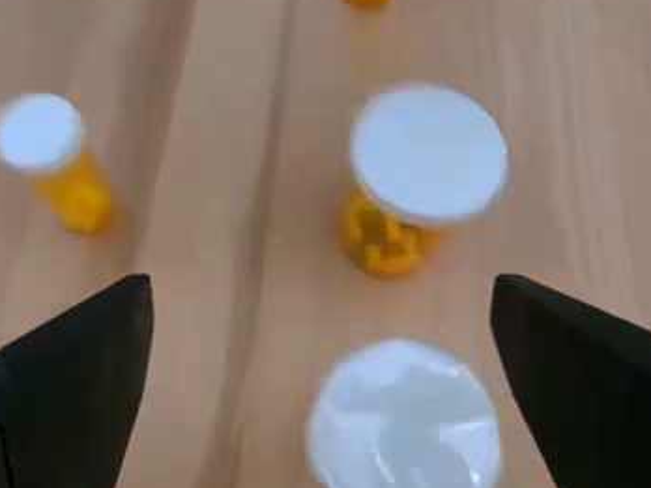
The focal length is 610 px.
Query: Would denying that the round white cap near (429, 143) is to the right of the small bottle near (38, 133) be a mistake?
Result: Yes.
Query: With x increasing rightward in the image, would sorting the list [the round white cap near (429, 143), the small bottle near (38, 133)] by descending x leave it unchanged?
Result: Yes.
